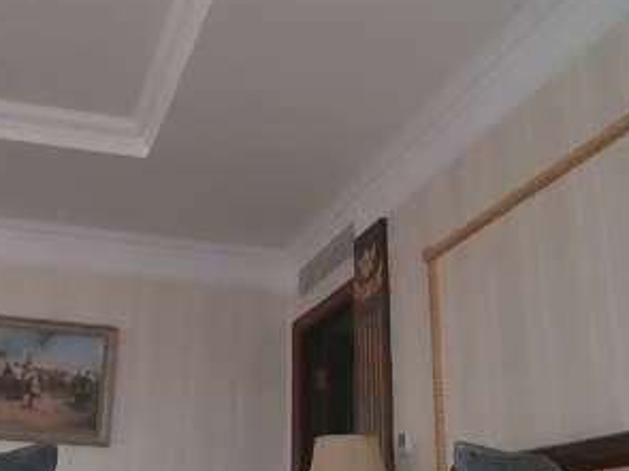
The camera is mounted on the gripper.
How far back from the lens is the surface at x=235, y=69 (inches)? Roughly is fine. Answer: 115 in.
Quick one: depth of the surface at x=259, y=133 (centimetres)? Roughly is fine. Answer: 333 cm.
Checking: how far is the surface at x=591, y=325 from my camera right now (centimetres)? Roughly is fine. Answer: 223 cm.
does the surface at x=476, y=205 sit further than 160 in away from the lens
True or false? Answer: False.
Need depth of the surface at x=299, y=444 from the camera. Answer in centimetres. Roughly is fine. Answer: 415 cm.
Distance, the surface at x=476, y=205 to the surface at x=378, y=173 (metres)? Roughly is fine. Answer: 0.78 m.
